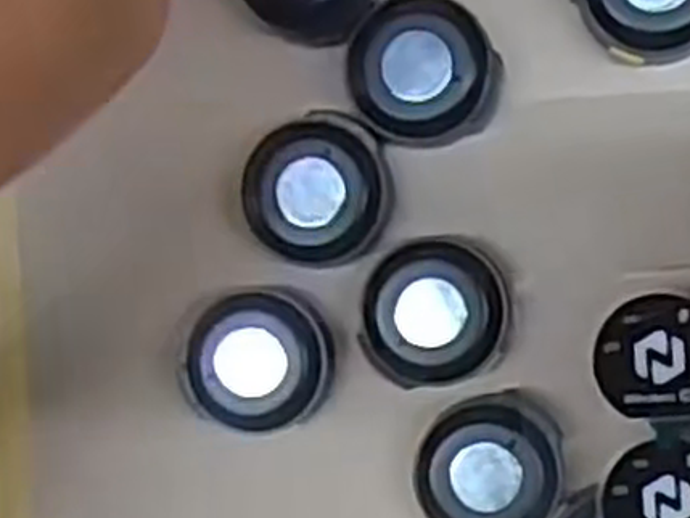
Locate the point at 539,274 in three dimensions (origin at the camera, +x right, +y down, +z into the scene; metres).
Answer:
(0.039, 0.003, 0.241)

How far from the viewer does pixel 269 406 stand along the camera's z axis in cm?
24.0

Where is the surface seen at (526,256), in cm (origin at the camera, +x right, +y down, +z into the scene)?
(3.7, 0.0, 24.2)

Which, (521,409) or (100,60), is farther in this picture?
(521,409)

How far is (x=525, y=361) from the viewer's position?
241mm

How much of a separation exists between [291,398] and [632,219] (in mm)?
77

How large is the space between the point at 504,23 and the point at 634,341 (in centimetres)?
7.0

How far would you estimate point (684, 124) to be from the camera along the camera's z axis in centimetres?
23.6

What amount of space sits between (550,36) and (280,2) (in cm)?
5.4

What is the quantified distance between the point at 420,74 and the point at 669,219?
0.06 metres

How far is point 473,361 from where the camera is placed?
0.775 ft

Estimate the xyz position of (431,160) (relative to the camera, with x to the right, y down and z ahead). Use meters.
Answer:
(0.018, -0.020, 0.244)

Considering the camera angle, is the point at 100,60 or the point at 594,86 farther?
the point at 594,86

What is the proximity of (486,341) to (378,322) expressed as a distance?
22 millimetres

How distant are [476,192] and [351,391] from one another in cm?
4.9

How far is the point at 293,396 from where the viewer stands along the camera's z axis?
0.792 feet

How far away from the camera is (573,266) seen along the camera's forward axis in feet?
0.79

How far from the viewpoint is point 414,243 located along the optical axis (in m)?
0.24

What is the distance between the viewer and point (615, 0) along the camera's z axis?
22.9 centimetres

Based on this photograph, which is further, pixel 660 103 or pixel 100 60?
pixel 660 103

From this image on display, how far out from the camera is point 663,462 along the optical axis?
0.22 metres
